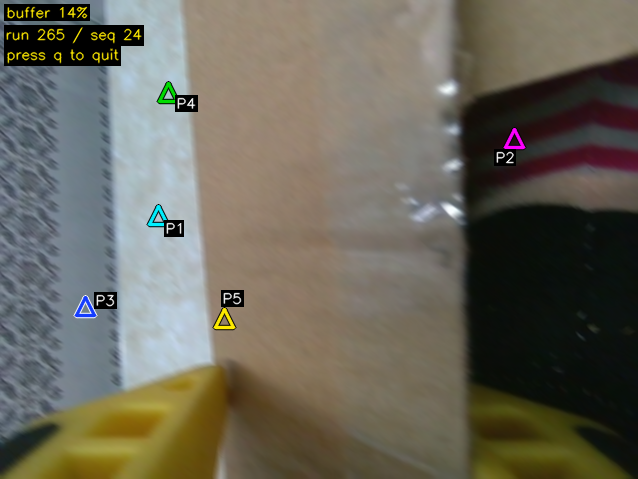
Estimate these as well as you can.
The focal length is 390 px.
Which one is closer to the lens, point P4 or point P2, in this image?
Point P2.
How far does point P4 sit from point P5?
Around 432 mm.
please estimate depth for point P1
Around 444 mm.
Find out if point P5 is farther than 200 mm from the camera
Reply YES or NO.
NO.
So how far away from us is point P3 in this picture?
Around 527 mm.
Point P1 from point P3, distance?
Around 196 mm.
